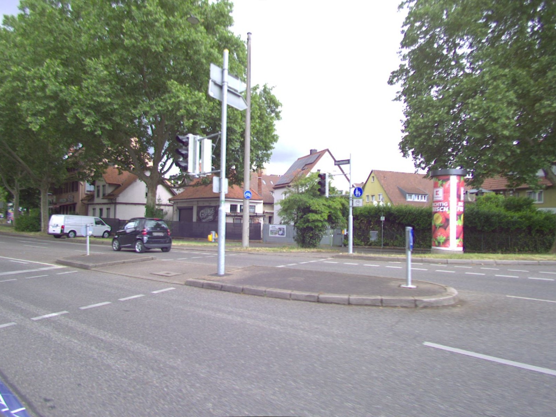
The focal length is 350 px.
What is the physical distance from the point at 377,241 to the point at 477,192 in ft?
34.2

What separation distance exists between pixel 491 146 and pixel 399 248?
39.0 ft

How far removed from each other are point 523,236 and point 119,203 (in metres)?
37.7

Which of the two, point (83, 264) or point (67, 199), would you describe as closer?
point (83, 264)

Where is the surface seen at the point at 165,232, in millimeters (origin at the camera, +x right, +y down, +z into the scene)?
(-4742, 990, 14410)

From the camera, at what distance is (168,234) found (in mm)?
14573

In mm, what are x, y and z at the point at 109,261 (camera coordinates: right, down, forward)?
(-5208, 1606, 10521)

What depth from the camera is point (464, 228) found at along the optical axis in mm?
17088

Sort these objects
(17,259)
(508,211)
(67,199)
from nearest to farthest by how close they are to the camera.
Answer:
(17,259)
(508,211)
(67,199)

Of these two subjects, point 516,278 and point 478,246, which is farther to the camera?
point 478,246

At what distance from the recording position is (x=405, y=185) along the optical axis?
57.9 m

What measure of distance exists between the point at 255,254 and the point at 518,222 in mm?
23387

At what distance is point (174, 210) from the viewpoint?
3935cm

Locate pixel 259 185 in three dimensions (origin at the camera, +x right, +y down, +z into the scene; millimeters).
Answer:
(-3260, -3820, 58483)

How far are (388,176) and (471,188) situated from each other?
39.2m

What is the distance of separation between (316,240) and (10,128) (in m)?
26.1

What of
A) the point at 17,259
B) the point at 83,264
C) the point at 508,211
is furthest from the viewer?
the point at 508,211

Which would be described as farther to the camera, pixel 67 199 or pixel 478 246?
pixel 67 199

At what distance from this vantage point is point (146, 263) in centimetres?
1062

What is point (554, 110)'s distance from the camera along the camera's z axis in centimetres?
1438

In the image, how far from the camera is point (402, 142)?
27110mm

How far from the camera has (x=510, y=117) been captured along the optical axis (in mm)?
15643

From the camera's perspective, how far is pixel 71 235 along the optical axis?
90.6 feet
